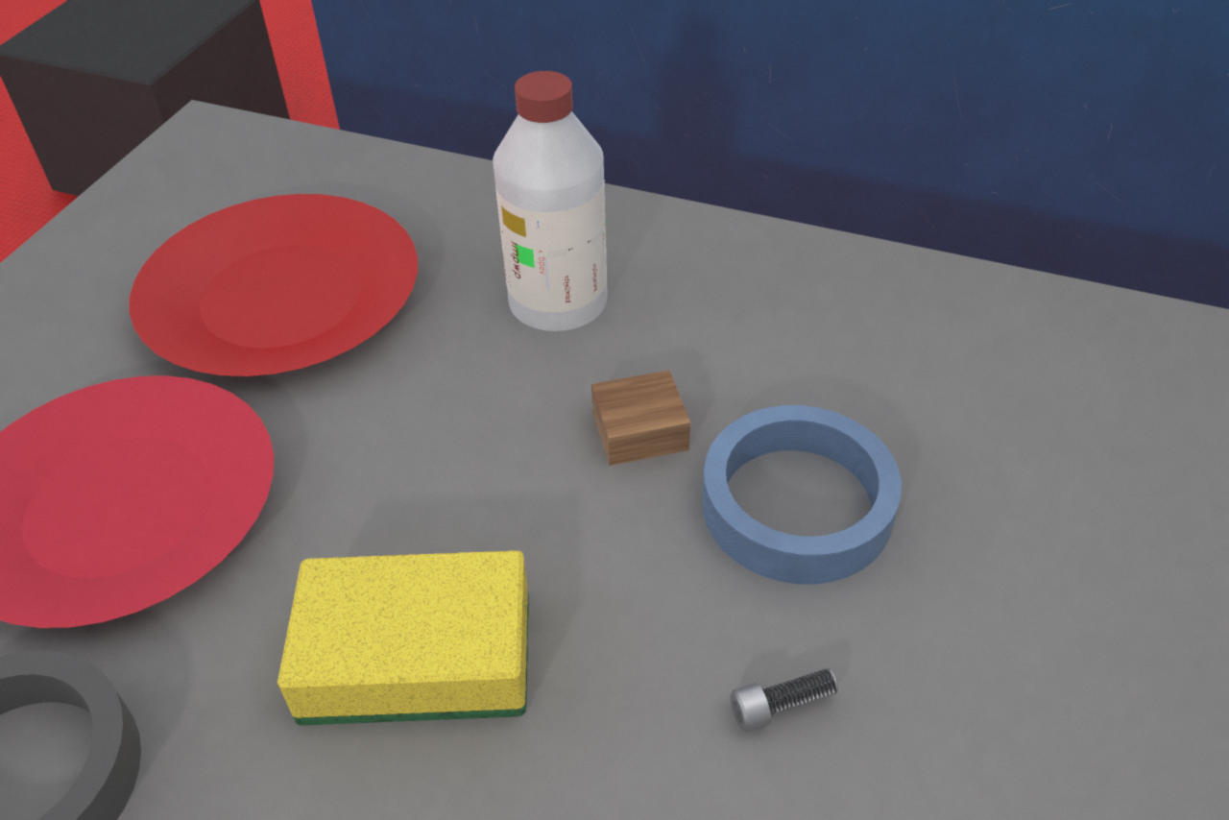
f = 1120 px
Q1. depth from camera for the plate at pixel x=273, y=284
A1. Depth: 27.5 in.

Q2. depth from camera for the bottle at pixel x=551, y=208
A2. Depth: 23.9 in.

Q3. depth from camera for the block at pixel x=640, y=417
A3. Depth: 23.2 in.

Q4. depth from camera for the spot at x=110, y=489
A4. Depth: 23.0 in.

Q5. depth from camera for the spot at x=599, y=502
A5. Depth: 22.8 in.

